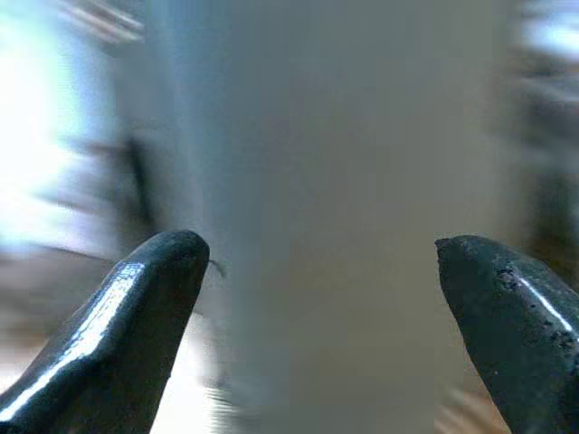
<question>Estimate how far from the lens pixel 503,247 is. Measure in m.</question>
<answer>0.082 m</answer>
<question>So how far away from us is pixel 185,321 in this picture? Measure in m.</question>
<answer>0.090 m</answer>
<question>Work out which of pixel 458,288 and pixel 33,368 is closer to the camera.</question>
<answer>Pixel 33,368</answer>
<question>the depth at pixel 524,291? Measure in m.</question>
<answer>0.068 m</answer>
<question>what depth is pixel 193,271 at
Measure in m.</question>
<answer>0.093 m</answer>
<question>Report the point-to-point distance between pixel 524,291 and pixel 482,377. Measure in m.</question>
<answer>0.026 m</answer>
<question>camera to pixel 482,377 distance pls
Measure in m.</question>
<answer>0.082 m</answer>
